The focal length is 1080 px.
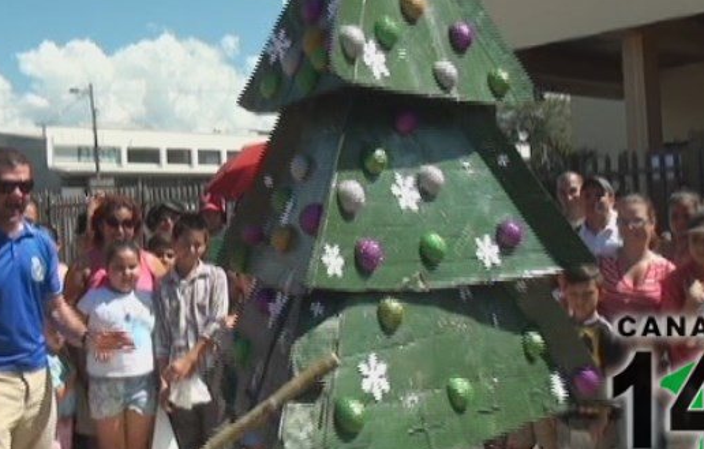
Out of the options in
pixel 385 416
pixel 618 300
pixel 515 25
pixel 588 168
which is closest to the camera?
pixel 385 416

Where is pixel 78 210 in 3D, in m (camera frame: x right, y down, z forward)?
(-3.45, -0.17, 13.51)

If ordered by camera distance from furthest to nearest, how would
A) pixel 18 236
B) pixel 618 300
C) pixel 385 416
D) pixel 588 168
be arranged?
pixel 588 168, pixel 618 300, pixel 18 236, pixel 385 416

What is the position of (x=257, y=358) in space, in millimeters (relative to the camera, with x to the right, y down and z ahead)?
(-280, 394, 3188)

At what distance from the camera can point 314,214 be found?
293cm

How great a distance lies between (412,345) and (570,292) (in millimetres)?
2078

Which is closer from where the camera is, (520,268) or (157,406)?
(520,268)

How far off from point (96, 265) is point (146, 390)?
2.61 feet

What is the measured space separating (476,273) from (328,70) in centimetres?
69

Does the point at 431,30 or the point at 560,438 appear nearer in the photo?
the point at 431,30

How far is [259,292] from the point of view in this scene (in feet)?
10.7

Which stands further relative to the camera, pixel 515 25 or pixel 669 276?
pixel 515 25

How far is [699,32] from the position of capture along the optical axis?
13851 mm

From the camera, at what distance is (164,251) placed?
6.02 meters

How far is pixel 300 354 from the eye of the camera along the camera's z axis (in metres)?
2.87

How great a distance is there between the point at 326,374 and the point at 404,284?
13.2 inches

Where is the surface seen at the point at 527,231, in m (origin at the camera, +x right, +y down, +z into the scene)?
(0.50, 0.02, 3.11)

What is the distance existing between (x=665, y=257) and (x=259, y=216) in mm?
3021

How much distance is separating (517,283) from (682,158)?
778 cm

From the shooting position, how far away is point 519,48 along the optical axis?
531 inches

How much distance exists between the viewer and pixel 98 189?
1453 cm

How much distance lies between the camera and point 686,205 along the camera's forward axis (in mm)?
5370

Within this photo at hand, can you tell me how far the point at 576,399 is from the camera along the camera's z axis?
3245 millimetres
